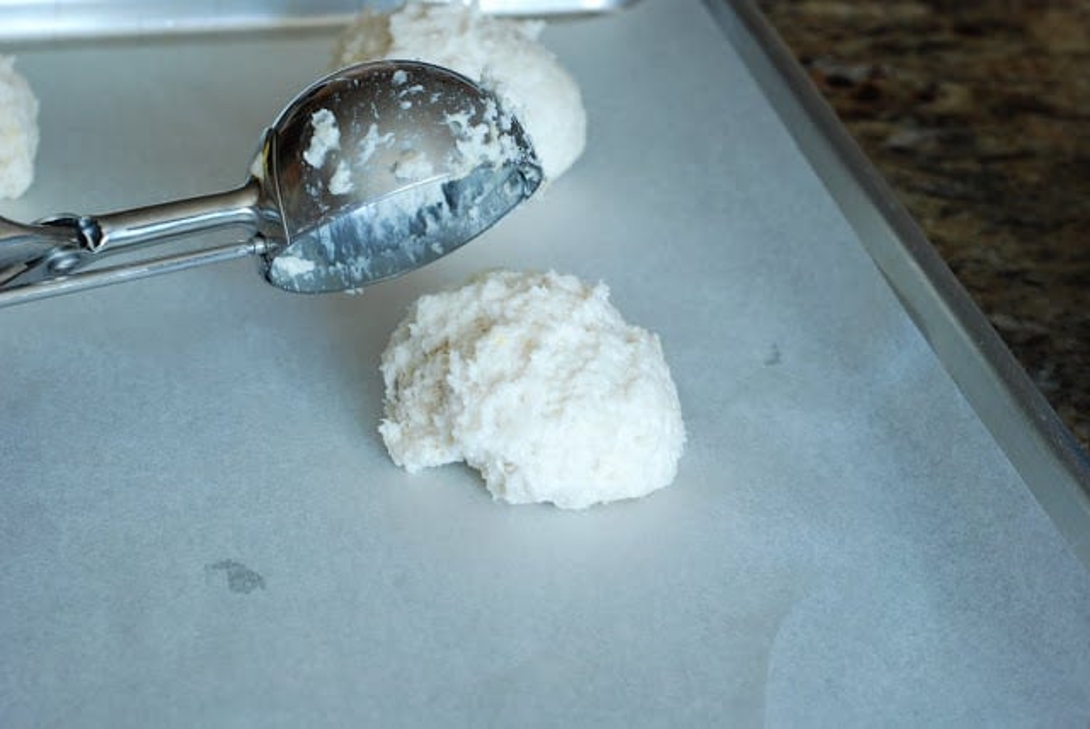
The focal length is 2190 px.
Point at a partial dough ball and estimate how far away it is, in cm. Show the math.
Pixel: (532, 390)
Edges: (385, 353), (682, 431)
Apparent span = sqrt((682 - 385)^2 + (431 - 353)^2) = 307 px
Real span ≈ 6.3 cm
Depth = focal length * real span / apparent span = 2190 * 6.3 / 307 = 44.9 cm
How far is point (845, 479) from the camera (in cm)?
46.6
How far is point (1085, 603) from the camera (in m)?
0.44
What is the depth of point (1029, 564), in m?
0.45
